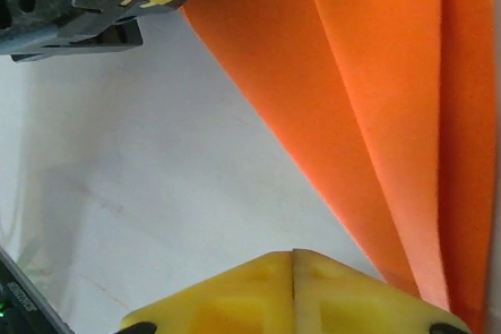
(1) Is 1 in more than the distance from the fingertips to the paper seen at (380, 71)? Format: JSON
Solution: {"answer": false}
